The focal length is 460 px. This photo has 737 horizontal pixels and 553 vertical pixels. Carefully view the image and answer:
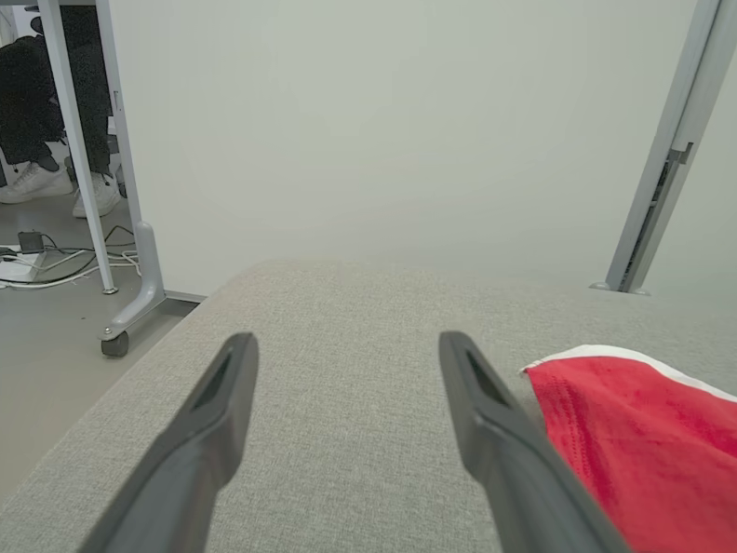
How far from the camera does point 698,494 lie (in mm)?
222

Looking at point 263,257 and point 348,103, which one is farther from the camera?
point 263,257

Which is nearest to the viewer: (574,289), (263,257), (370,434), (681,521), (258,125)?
(681,521)

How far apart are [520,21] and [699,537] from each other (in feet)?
2.44

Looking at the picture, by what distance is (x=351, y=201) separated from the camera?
911 millimetres

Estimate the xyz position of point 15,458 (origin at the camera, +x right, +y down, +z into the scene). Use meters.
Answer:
(-0.598, 0.306, 0.716)

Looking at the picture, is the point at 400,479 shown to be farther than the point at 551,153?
No

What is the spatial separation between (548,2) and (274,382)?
712 mm

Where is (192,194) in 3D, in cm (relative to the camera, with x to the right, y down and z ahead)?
(-37.7, -17.5, 97.2)

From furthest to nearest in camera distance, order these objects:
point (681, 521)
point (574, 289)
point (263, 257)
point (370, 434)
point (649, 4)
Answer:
1. point (263, 257)
2. point (649, 4)
3. point (574, 289)
4. point (370, 434)
5. point (681, 521)

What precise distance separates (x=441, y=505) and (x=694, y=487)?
13.0 centimetres

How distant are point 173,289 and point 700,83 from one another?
1107 mm

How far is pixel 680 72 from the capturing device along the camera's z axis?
721 mm

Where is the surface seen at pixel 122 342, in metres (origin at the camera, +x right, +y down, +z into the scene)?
(-0.552, 0.146, 0.990)

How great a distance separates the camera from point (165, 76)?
874mm

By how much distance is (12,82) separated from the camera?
5.673 ft

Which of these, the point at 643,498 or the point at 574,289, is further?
the point at 574,289

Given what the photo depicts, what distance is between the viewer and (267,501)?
0.25 metres

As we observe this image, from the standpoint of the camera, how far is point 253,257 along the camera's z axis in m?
1.01

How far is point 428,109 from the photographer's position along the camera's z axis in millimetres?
814

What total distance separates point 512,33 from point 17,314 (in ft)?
4.23

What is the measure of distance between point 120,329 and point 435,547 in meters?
0.96

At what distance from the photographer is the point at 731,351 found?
410mm
